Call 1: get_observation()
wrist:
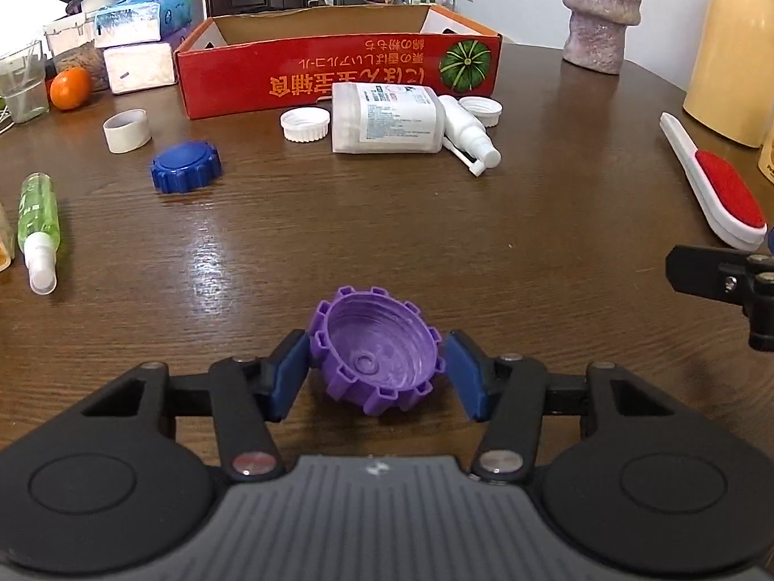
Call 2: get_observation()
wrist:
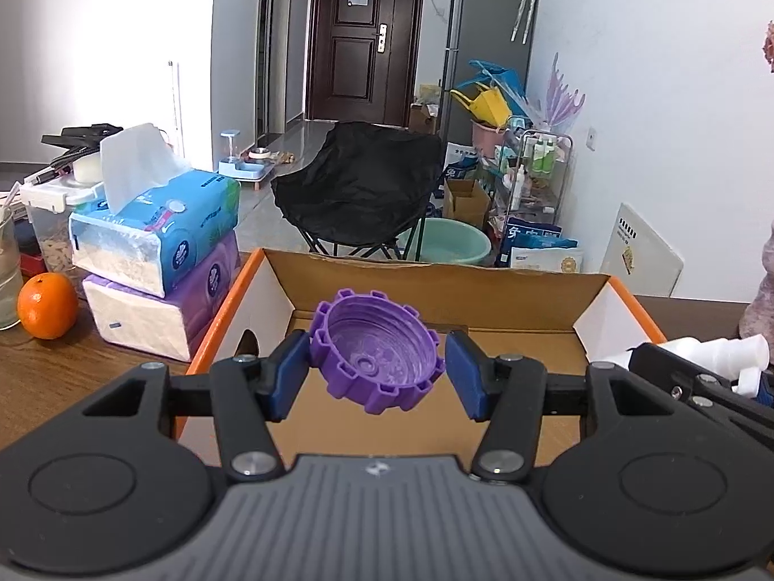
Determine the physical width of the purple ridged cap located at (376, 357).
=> 5.0cm.
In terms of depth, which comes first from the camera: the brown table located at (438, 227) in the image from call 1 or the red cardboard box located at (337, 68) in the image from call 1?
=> The brown table.
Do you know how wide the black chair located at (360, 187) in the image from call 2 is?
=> 54.4cm.
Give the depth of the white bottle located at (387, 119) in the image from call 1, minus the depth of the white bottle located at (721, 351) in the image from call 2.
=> 17.6cm.
